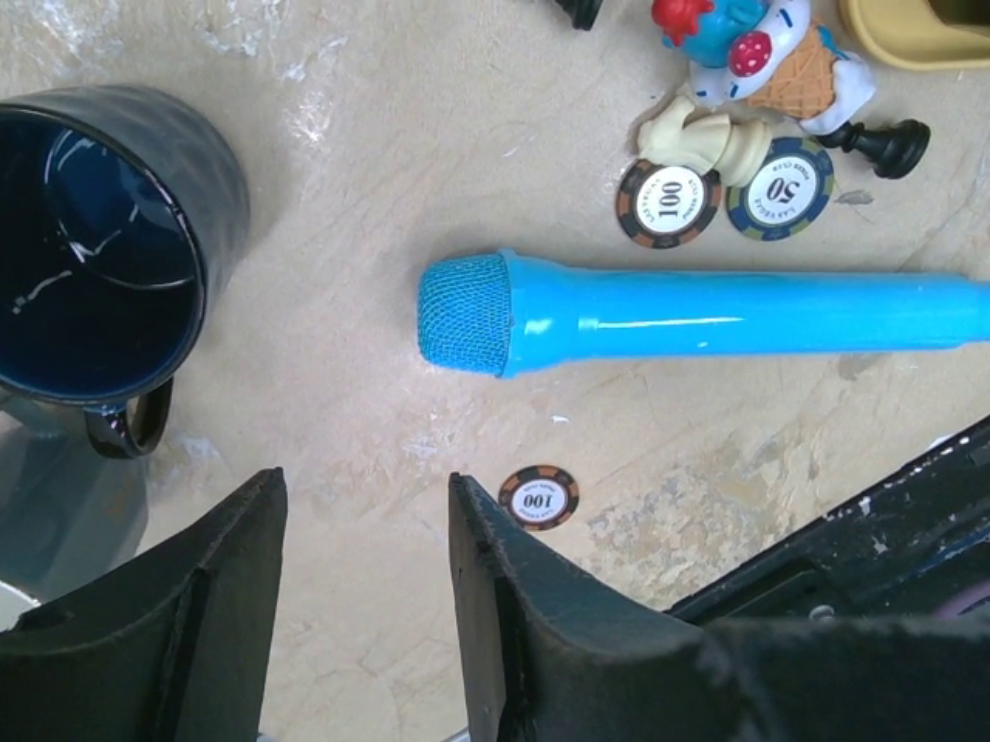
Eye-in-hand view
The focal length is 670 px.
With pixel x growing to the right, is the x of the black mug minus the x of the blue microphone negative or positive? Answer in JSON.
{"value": "negative"}

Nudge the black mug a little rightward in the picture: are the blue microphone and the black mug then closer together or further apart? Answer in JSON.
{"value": "closer together"}

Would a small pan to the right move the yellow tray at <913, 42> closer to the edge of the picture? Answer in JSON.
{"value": "no"}

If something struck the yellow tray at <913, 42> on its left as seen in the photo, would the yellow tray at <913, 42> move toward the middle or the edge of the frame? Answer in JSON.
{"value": "the edge"}

